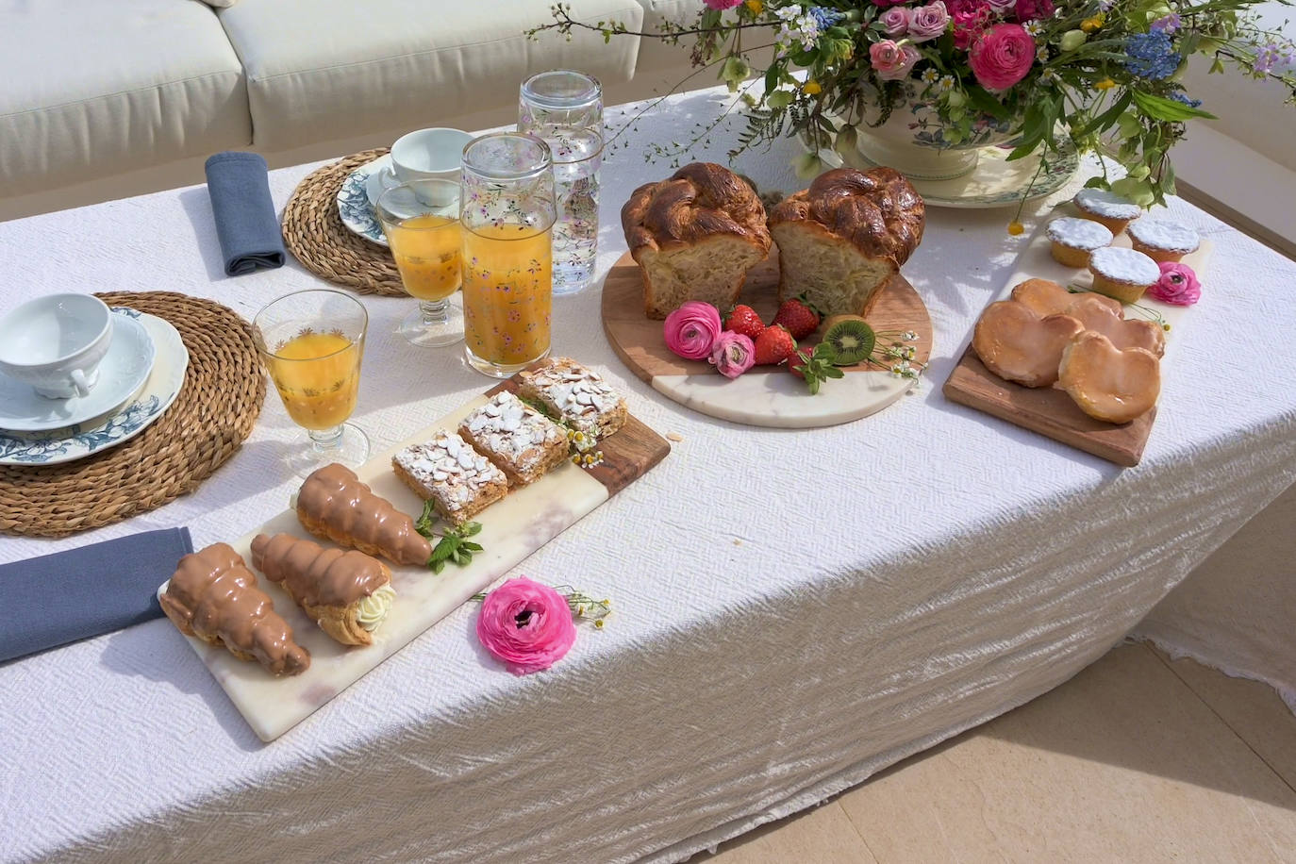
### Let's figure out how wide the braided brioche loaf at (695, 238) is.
Somewhere near 4.3 in.

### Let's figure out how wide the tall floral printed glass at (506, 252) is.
Somewhere near 2.5 in.

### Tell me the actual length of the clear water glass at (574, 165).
7.1 in end to end.

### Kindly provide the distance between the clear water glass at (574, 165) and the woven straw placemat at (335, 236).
Just about 8.8 in.

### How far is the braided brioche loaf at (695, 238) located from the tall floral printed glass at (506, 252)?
That's roughly 6.1 in.

